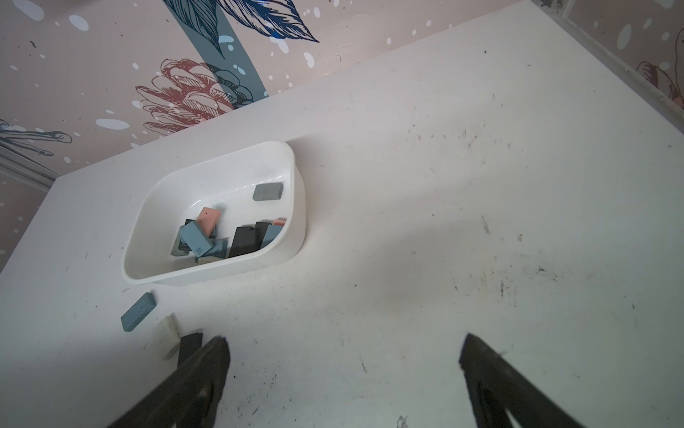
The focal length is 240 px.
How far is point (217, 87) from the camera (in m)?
0.519
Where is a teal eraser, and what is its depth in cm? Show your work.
Pixel: (200, 244)
Opposite edges: (185, 225), (205, 252)
Apparent size = sqrt((205 - 185)**2 + (252 - 225)**2) = 34 px
Real size ~ 4.6 cm
Distance from the camera = focal length * real size / apparent size = 240 * 4.6 / 34 = 32.5 cm
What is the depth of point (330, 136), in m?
0.407
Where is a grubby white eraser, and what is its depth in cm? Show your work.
Pixel: (165, 333)
Opposite edges: (162, 320), (171, 356)
Apparent size = sqrt((171 - 162)**2 + (356 - 320)**2) = 37 px
Real size ~ 4.7 cm
Distance from the camera = focal length * real size / apparent size = 240 * 4.7 / 37 = 30.5 cm
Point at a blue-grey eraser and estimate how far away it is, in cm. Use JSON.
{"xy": [146, 304], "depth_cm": 34.2}
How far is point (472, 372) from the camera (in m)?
0.087
